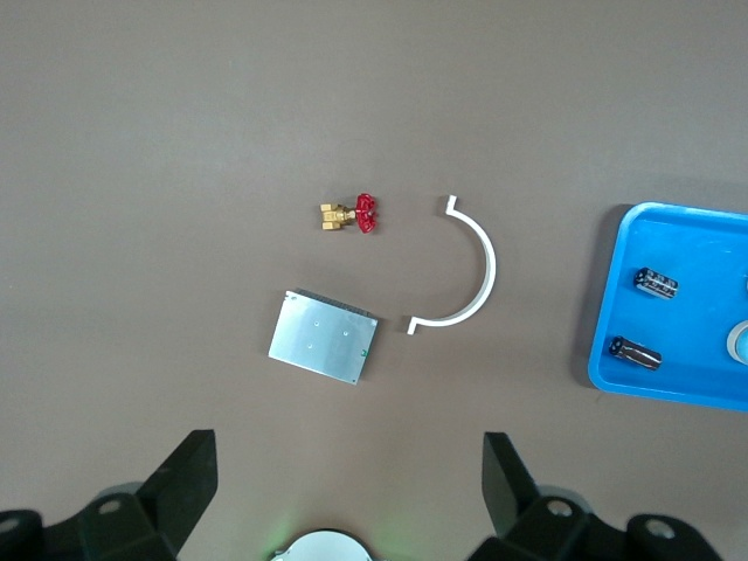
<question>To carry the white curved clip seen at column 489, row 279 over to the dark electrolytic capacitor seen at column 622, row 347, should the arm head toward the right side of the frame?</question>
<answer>yes</answer>
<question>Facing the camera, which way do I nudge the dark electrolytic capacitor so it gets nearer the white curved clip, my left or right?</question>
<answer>right</answer>
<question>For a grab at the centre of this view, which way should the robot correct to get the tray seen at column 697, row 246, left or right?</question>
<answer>right</answer>
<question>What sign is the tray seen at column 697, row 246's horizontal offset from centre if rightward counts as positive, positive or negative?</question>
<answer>positive</answer>
